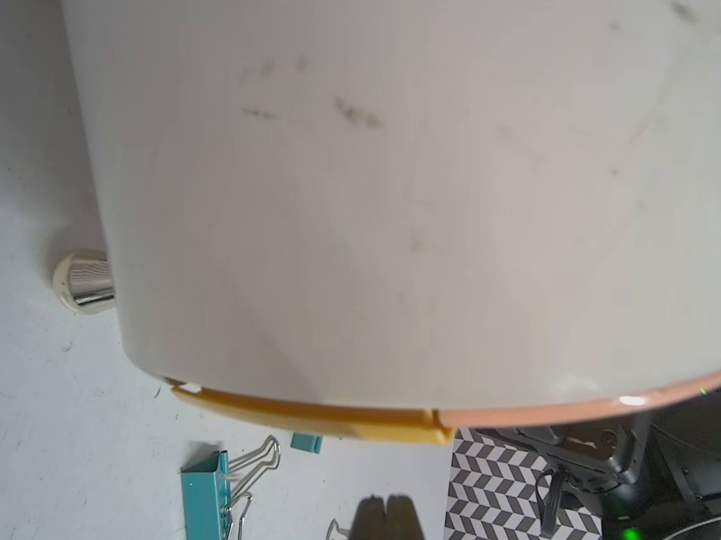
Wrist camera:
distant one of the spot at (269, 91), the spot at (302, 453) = spot at (302, 453)
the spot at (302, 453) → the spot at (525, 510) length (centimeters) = 59.1
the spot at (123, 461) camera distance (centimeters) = 21.6
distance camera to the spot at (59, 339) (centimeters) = 18.6
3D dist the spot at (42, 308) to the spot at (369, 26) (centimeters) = 19.1
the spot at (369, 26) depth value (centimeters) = 5.6
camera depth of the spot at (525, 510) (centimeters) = 76.7
